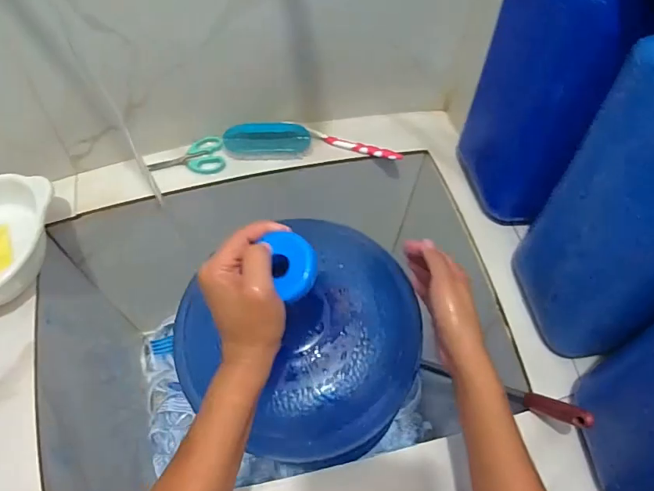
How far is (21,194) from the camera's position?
547 millimetres

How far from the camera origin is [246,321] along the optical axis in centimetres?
33.1

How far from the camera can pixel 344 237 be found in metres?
0.508

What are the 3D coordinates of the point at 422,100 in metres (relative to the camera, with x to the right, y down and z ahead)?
(0.153, -0.235, 0.739)

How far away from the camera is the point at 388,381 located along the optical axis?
44.1 cm

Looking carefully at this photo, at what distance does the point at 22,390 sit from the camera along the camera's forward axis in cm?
48.7

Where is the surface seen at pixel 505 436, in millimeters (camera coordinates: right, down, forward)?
(154, 154, 364)

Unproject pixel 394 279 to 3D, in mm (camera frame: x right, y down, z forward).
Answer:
(69, 34, 492)

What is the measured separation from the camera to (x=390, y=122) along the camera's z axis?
742 millimetres

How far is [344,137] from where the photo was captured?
2.319 feet

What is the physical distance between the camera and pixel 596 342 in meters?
0.481

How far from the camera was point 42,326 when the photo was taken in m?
0.554

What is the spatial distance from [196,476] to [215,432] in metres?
0.036
